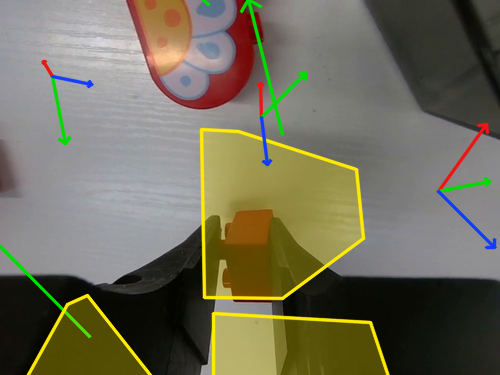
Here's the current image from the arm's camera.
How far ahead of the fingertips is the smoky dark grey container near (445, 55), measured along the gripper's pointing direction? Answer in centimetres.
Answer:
0.9
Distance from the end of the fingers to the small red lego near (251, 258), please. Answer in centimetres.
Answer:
2.5
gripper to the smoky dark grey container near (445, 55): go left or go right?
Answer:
right
